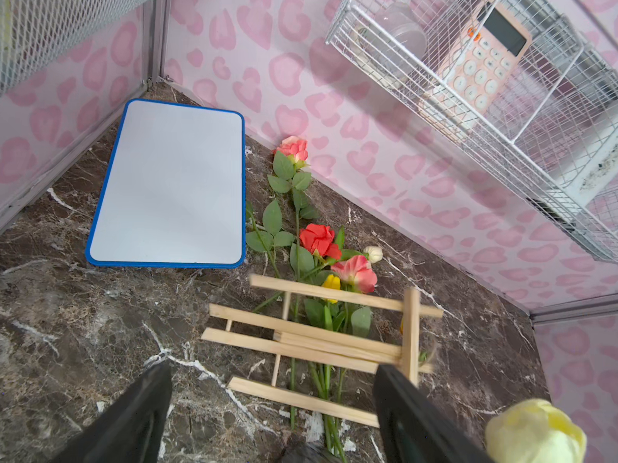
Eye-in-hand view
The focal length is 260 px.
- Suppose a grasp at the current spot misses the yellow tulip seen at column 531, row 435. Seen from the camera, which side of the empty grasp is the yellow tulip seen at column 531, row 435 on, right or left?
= right
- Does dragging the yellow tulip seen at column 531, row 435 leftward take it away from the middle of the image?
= no
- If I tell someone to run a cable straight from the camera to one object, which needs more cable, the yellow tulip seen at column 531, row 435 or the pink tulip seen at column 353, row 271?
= the pink tulip
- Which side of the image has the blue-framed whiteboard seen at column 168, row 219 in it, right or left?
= left
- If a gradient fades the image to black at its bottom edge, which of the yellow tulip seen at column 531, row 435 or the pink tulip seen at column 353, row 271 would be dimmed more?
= the yellow tulip
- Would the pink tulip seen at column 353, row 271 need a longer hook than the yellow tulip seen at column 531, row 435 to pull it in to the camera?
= yes
